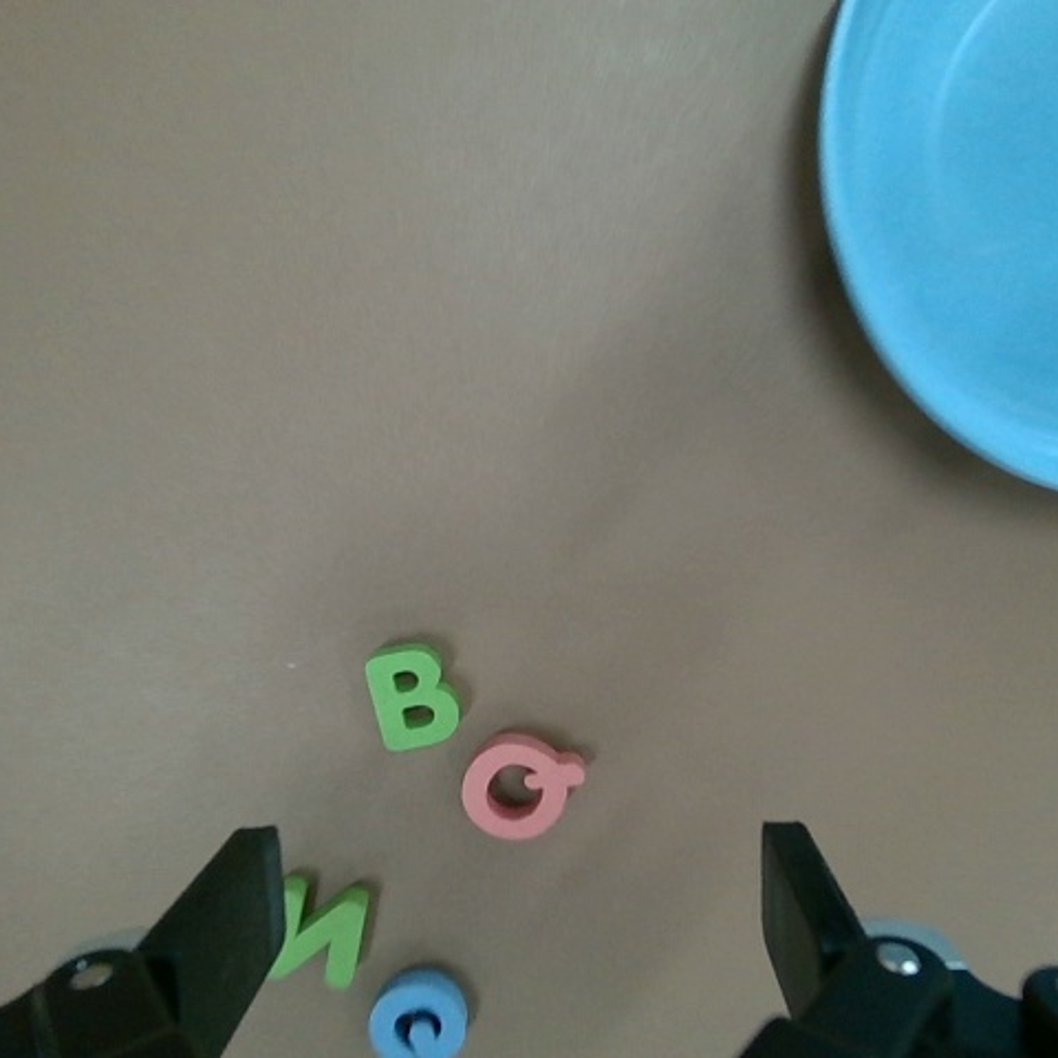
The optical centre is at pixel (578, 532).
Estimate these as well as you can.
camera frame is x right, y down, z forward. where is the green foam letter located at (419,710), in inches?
[-1.9, 2.2, 10.5]

